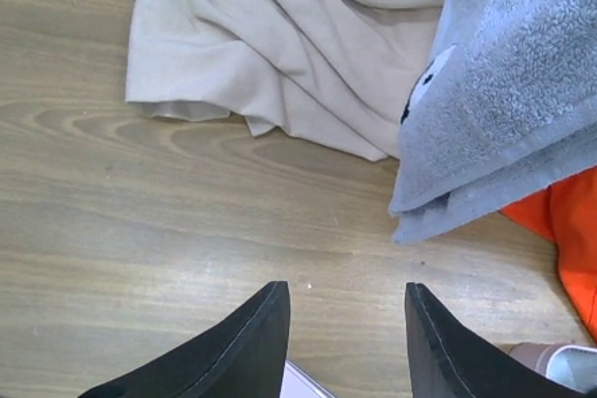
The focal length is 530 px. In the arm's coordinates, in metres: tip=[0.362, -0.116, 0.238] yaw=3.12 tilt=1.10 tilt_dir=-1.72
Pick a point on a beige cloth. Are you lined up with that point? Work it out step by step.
Beige cloth: pixel (288, 14)
Going straight down, the gripper lands at: (284, 322)
Gap right in the image ≈ -0.005 m
Gap up in the image ≈ 0.213 m
Image right, in the arm's axes = (cos(yaw), sin(yaw)) = (cos(3.12), sin(3.12)) = (-1.000, 0.022)
Image up, in the arm's axes = (-sin(yaw), cos(yaw)) = (-0.022, -1.000)
Move = gap right × image right + gap up × image up = -0.005 × (-1.000, 0.022) + 0.213 × (-0.022, -1.000) = (0.000, -0.213) m
Goal = tip + move = (0.362, -0.116) + (0.000, -0.213) = (0.362, -0.329) m
Distance to move = √(0.000² + (-0.213)²) = 0.213 m
Lined up (within 0.02 m)? 0.213 ≥ 0.02, so no
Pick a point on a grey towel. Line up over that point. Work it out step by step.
Grey towel: pixel (593, 15)
Going straight down, the gripper lands at: (284, 322)
Gap right in the image ≈ 0.047 m
Gap up in the image ≈ 0.059 m
Image right, in the arm's axes = (cos(yaw), sin(yaw)) = (cos(3.12), sin(3.12)) = (-1.000, 0.022)
Image up, in the arm's axes = (-sin(yaw), cos(yaw)) = (-0.022, -1.000)
Move = gap right × image right + gap up × image up = 0.047 × (-1.000, 0.022) + 0.059 × (-0.022, -1.000) = (-0.048, -0.058) m
Goal = tip + move = (0.362, -0.116) + (-0.048, -0.058) = (0.314, -0.174) m
Distance to move = √((-0.048)² + (-0.058)²) = 0.075 m
Lined up already (within 0.02 m)? 0.075 ≥ 0.02, so no
